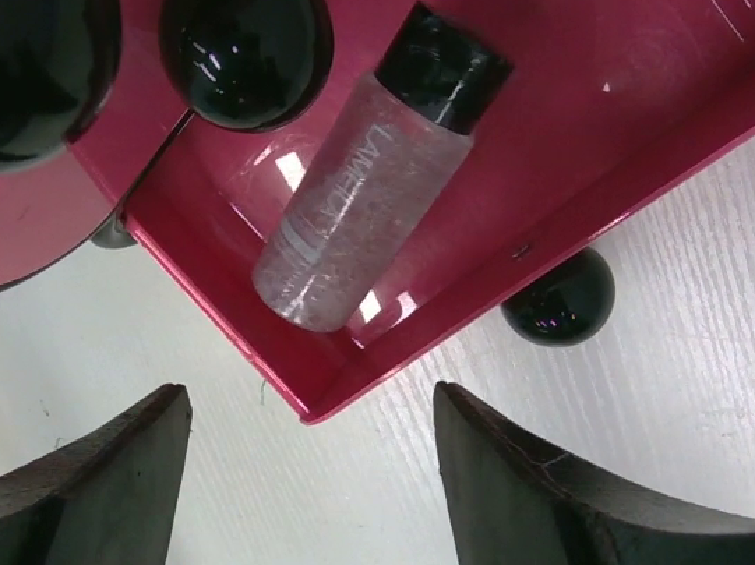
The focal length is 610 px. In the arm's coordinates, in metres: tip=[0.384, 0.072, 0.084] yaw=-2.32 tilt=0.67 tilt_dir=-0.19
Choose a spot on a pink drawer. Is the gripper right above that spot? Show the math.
Pink drawer: pixel (702, 116)
Where the gripper would land: (391, 311)
Gap right in the image ~ 0.084 m
Gap up in the image ~ 0.066 m
Image right, in the arm's axes = (cos(yaw), sin(yaw)) = (cos(-2.32), sin(-2.32)) = (-0.681, -0.732)
Image up, in the arm's axes = (-sin(yaw), cos(yaw)) = (0.732, -0.681)
Move = gap right * image right + gap up * image up = 0.084 * (-0.681, -0.732) + 0.066 * (0.732, -0.681) = (-0.009, -0.106) m
Target = tip + move = (0.384, 0.072) + (-0.009, -0.106) = (0.375, -0.034) m
Length of the move = sqrt((-0.009)**2 + (-0.106)**2) = 0.106 m
Lined up (within 0.02 m)? 0.106 >= 0.02, so no
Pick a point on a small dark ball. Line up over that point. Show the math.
Small dark ball: pixel (560, 299)
Where the gripper would land: (391, 311)
Gap right in the image ~ 0.055 m
Gap up in the image ~ 0.019 m
Image right, in the arm's axes = (cos(yaw), sin(yaw)) = (cos(-2.32), sin(-2.32)) = (-0.681, -0.732)
Image up, in the arm's axes = (-sin(yaw), cos(yaw)) = (0.732, -0.681)
Move = gap right * image right + gap up * image up = 0.055 * (-0.681, -0.732) + 0.019 * (0.732, -0.681) = (-0.024, -0.053) m
Target = tip + move = (0.384, 0.072) + (-0.024, -0.053) = (0.360, 0.019) m
Length of the move = sqrt((-0.024)**2 + (-0.053)**2) = 0.058 m
Lined up before moving (within 0.02 m)? 0.058 >= 0.02, so no
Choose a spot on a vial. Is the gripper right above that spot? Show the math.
Vial: pixel (359, 179)
Where the gripper would land: (391, 311)
Gap right in the image ~ 0.009 m, ignoring height (the point only appears left of the landing spot because of the viewpoint)
Gap up in the image ~ 0.052 m
Image right, in the arm's axes = (cos(yaw), sin(yaw)) = (cos(-2.32), sin(-2.32)) = (-0.681, -0.732)
Image up, in the arm's axes = (-sin(yaw), cos(yaw)) = (0.732, -0.681)
Move = gap right * image right + gap up * image up = 0.009 * (-0.681, -0.732) + 0.052 * (0.732, -0.681) = (0.032, -0.042) m
Target = tip + move = (0.384, 0.072) + (0.032, -0.042) = (0.416, 0.030) m
Length of the move = sqrt(0.032**2 + (-0.042)**2) = 0.053 m
Lined up (within 0.02 m)? 0.053 >= 0.02, so no
